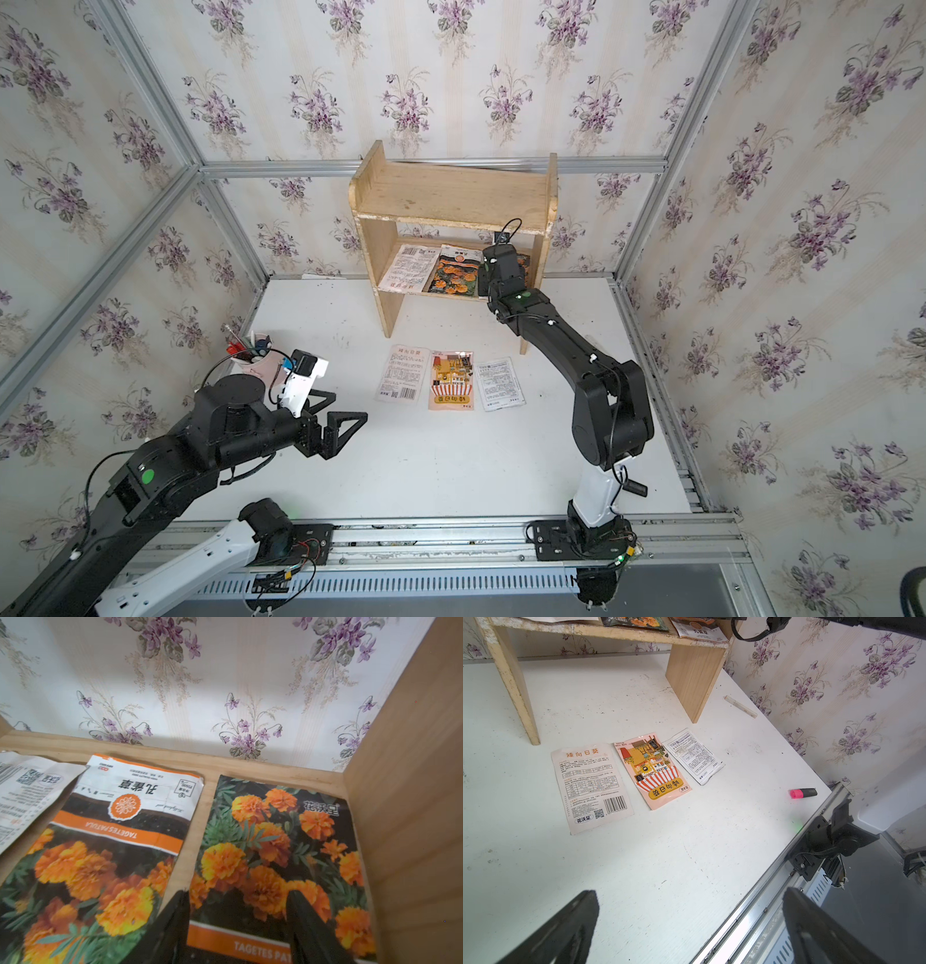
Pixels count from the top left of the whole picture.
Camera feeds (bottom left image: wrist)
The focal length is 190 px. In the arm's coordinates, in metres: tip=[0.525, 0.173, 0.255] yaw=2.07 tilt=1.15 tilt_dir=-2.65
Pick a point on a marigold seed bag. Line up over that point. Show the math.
Marigold seed bag: at (273, 856)
Where the gripper would land: (235, 912)
Offset right in the picture ≈ 0.027 m
Offset up in the picture ≈ 0.032 m
Picture right, in the arm's axes = (cos(yaw), sin(yaw)) = (cos(2.07), sin(2.07)) = (-0.479, 0.878)
Picture up, in the arm's axes = (-sin(yaw), cos(yaw)) = (-0.878, -0.479)
Move = offset right × picture right + offset up × picture up = 0.027 × (-0.479, 0.878) + 0.032 × (-0.878, -0.479) = (-0.041, 0.008) m
New position = tip + move = (0.525, 0.173) + (-0.041, 0.008) = (0.484, 0.181) m
Length of the move = √((-0.041)² + 0.008²) = 0.042 m
Lined up to begin with (within 0.02 m)? 0.042 ≥ 0.02, so no
